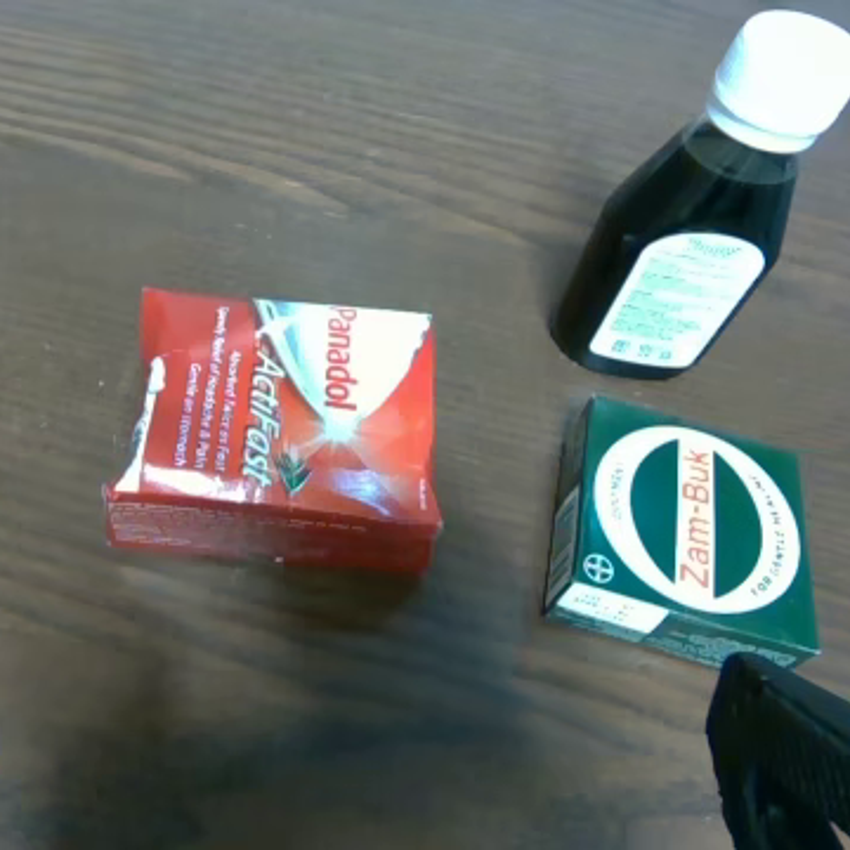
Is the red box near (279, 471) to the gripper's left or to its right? left
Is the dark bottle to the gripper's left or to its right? right
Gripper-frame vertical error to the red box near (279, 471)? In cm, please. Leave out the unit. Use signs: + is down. 2.2
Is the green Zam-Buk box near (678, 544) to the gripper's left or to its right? right
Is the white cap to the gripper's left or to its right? right
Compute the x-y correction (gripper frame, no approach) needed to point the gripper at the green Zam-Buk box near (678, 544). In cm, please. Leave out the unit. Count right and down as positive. (9.1, 4.2)
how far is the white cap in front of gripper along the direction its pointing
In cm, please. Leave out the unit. 12.7
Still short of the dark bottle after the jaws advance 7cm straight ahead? yep
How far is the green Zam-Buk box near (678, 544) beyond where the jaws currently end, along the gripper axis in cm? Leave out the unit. 9.4
